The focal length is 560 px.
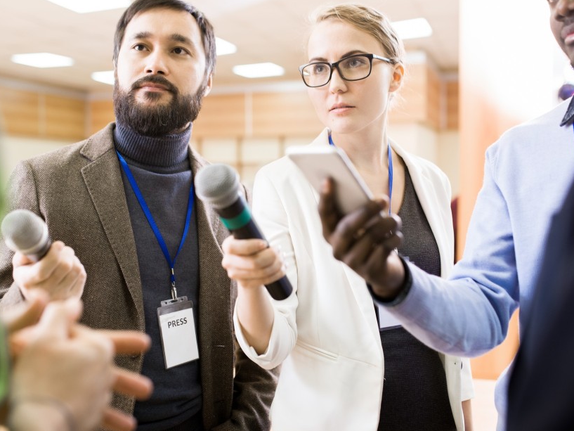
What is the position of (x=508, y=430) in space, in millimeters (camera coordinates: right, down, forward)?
(239, 232, 610)

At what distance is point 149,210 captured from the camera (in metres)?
1.77

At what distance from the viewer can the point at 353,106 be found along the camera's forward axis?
1.72 metres

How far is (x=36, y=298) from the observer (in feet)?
2.35

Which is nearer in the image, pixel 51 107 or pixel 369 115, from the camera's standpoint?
pixel 369 115

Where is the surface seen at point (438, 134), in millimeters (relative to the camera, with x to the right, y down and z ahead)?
(2834, -1516, 10571)

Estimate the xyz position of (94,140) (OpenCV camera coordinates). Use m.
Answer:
(-0.63, -0.25, 1.83)

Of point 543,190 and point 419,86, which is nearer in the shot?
point 543,190

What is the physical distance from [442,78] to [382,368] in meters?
9.99

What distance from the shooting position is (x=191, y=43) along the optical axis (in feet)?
6.33

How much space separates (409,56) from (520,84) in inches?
211

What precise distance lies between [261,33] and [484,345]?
727cm

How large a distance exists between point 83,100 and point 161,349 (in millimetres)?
12386

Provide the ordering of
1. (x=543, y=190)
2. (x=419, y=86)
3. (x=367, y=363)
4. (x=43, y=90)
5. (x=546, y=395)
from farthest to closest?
(x=43, y=90) → (x=419, y=86) → (x=367, y=363) → (x=543, y=190) → (x=546, y=395)

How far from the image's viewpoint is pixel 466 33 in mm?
4018

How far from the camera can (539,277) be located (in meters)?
0.65

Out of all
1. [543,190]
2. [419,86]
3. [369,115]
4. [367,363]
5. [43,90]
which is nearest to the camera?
[543,190]

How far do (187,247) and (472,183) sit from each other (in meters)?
2.77

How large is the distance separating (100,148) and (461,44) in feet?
10.6

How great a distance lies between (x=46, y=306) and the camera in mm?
745

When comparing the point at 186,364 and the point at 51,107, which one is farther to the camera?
the point at 51,107

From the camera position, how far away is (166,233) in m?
1.77

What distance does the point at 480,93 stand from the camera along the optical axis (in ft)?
13.0
